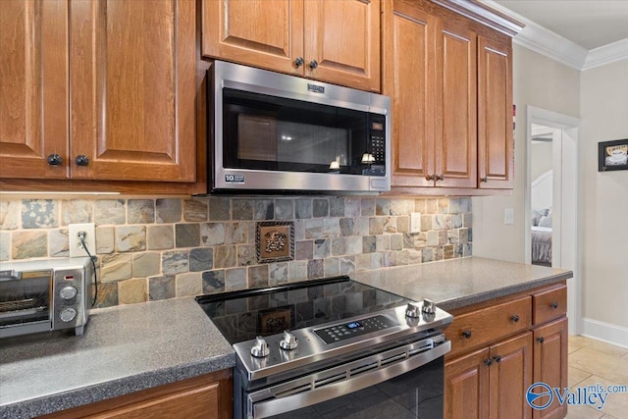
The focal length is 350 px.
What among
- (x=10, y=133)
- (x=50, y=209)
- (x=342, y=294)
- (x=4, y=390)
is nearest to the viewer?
(x=4, y=390)

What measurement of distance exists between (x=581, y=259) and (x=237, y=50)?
11.7ft

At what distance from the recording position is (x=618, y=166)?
296 centimetres

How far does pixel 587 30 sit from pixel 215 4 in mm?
3006

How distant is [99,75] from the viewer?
3.34ft

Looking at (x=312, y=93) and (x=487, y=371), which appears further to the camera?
(x=487, y=371)

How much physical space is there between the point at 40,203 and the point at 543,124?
345 centimetres

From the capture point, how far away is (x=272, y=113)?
122cm

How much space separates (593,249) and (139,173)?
376 centimetres

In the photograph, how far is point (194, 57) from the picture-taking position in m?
1.15

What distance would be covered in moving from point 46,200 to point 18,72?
1.53 ft

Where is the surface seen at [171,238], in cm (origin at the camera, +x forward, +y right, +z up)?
(141, -58, -12)

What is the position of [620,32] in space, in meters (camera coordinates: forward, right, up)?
(2.73, 2.43, 1.40)

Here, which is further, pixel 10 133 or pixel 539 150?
pixel 539 150

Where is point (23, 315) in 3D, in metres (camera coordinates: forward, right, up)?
(0.96, -0.81, -0.29)

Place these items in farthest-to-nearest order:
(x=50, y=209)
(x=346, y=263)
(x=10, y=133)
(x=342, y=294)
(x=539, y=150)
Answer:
(x=539, y=150), (x=346, y=263), (x=342, y=294), (x=50, y=209), (x=10, y=133)

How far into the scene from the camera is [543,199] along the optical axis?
7.08m

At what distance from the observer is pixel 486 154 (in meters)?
1.97

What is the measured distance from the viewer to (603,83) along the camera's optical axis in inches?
121

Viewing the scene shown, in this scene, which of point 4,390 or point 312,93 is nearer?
point 4,390

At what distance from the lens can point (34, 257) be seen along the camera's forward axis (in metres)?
1.19

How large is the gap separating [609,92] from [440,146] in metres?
2.45

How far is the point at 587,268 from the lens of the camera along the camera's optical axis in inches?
126
